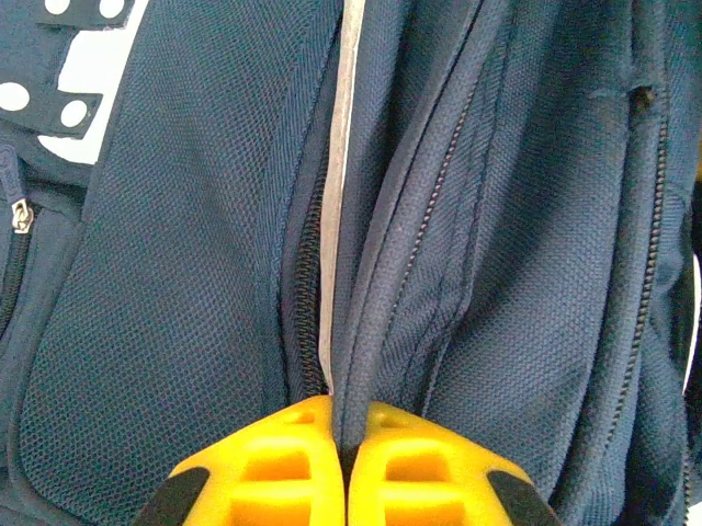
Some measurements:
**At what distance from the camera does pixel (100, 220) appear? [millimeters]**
The camera is 144 millimeters from pixel (100, 220).

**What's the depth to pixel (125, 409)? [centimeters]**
Close to 12.4 centimeters.

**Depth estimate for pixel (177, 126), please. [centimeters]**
That's 13.9 centimeters.

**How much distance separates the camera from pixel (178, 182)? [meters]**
Maybe 0.136 meters.

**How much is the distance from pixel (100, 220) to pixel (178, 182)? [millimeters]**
My estimate is 33 millimeters.

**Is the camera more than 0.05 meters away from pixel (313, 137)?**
yes

